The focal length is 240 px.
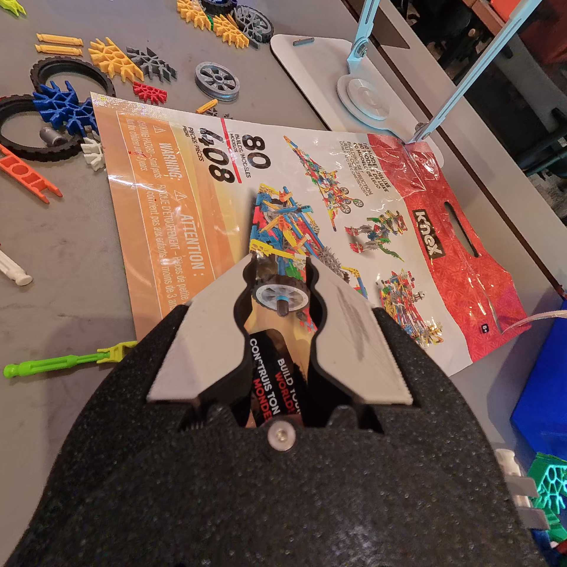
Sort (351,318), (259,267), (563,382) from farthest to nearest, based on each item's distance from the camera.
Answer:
(563,382)
(259,267)
(351,318)

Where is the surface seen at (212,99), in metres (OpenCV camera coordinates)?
(-0.063, -0.162, 0.209)

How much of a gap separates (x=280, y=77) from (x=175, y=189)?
0.207m

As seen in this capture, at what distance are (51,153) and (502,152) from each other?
0.611 meters

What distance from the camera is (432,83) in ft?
1.349

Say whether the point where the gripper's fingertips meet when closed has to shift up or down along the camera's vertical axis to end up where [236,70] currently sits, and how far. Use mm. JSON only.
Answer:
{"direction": "up", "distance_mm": 195}

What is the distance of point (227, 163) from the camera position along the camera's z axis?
0.605ft

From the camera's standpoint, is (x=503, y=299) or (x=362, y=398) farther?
(x=503, y=299)

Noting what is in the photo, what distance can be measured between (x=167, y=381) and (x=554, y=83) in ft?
4.924

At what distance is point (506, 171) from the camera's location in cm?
39.5

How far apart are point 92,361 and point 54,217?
0.278 ft

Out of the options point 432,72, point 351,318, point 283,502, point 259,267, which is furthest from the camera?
point 432,72

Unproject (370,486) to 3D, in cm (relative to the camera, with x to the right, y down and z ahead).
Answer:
(1.6, 3.8, 4.4)

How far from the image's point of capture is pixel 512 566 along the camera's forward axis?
36mm

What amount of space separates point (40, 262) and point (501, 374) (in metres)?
0.359

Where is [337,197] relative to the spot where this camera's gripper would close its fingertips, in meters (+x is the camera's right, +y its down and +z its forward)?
(0.049, -0.064, 0.065)

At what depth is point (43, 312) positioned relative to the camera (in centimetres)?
11.8

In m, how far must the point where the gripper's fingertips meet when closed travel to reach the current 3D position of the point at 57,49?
0.219

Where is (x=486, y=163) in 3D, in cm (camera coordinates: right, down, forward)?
(32.2, -19.1, 37.7)

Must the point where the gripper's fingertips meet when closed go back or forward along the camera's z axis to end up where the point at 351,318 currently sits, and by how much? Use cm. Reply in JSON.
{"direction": "back", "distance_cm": 6.3}

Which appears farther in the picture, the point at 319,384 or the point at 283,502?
the point at 319,384

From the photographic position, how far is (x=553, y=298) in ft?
1.008

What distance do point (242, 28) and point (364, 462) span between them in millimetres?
373

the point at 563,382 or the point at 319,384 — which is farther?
the point at 563,382

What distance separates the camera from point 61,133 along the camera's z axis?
0.150m

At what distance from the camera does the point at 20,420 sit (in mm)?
102

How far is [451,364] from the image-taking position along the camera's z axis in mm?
201
